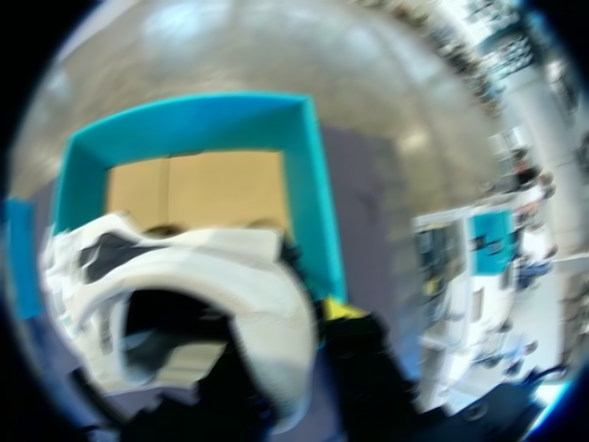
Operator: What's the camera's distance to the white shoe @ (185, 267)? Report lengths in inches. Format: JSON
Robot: {"value_in": 2.5}
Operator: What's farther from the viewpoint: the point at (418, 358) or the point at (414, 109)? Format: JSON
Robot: {"value": "point at (414, 109)"}
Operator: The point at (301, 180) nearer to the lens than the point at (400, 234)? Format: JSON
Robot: {"value": true}
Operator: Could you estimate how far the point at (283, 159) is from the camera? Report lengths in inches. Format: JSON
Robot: {"value_in": 12.4}
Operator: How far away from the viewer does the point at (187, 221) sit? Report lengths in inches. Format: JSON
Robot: {"value_in": 10.4}
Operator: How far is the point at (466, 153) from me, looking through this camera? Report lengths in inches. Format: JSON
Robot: {"value_in": 90.4}
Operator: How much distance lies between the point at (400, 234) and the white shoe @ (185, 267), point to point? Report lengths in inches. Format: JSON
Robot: {"value_in": 17.5}
